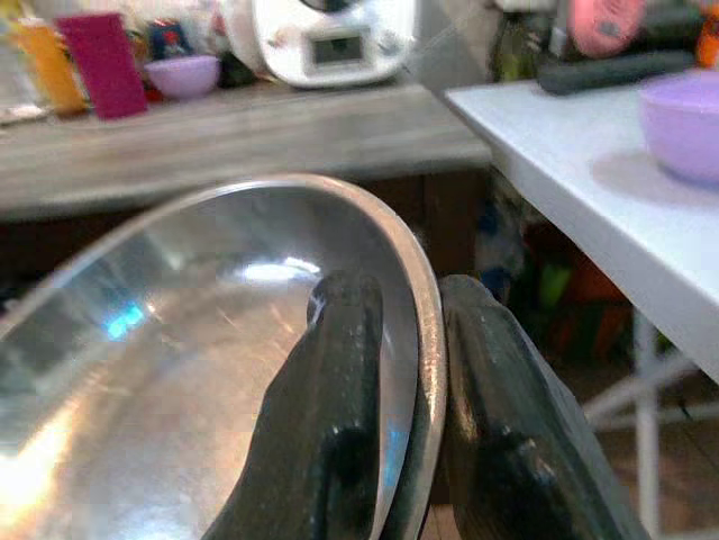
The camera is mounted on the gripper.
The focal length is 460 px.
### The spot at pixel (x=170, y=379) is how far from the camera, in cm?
16.9 cm

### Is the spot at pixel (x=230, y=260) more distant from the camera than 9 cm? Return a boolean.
true

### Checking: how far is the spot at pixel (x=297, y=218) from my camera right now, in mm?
162 mm

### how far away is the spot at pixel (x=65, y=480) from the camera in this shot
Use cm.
15.0 cm

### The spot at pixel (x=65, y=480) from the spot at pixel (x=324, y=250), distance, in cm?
11.5 cm

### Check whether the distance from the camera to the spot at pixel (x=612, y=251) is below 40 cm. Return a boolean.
true

